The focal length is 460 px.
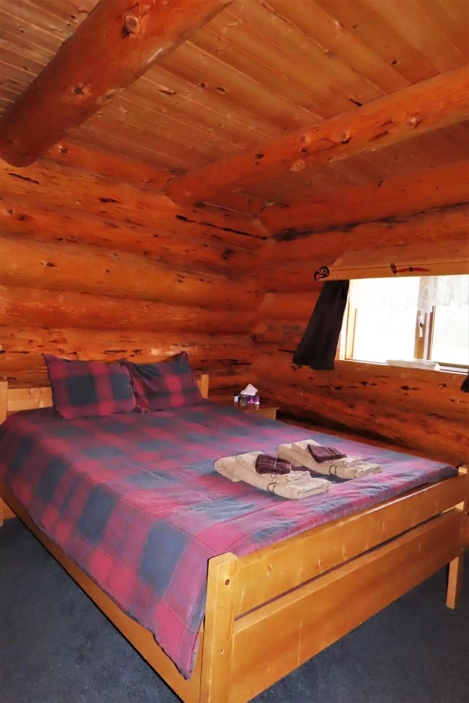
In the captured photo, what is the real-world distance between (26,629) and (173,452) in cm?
95

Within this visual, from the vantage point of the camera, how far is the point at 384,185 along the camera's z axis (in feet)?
10.8

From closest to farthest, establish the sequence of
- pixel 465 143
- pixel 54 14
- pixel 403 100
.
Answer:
pixel 54 14 → pixel 403 100 → pixel 465 143

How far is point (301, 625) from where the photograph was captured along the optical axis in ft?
4.87

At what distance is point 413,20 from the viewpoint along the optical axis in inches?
65.0

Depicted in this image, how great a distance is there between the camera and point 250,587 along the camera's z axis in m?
1.33

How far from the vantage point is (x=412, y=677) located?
1794mm

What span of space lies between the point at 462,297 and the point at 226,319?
6.35 ft

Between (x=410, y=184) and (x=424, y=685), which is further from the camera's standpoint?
(x=410, y=184)

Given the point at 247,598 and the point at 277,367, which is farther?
the point at 277,367

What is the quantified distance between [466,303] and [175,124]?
2.16m

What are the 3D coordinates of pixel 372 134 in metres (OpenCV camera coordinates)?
(0.66, -1.04, 2.19)

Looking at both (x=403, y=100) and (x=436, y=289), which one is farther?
(x=436, y=289)

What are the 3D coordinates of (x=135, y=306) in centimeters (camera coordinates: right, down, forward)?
(-76, -34, 349)

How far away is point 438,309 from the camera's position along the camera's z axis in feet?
11.1

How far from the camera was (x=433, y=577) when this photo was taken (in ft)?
8.34

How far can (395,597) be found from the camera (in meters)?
1.89

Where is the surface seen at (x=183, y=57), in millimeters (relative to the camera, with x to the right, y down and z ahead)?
(-219, -1259, 1951)

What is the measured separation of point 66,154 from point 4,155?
40cm

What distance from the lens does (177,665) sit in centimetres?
127

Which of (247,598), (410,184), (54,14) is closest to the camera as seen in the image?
(247,598)

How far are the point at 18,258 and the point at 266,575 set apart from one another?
2.45 m

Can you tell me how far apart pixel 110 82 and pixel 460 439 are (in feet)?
9.16
